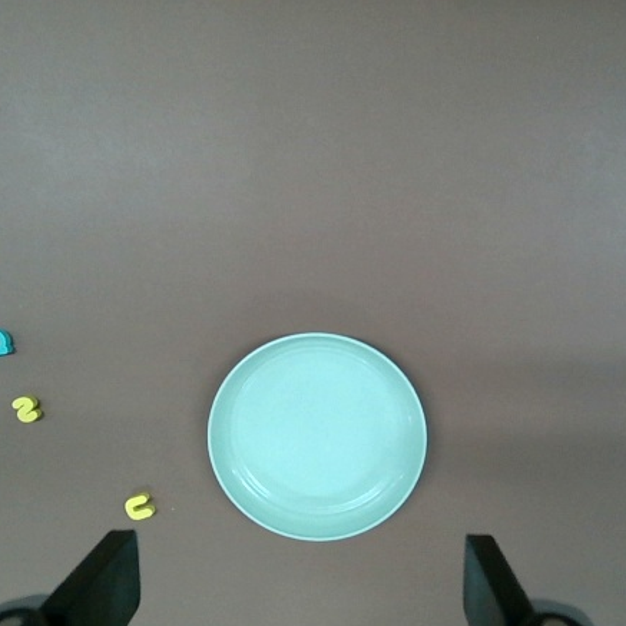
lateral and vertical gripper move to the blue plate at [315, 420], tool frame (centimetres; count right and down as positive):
[-1.1, 5.2]
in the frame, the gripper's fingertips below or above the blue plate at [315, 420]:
below
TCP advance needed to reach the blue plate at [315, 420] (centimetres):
35.2
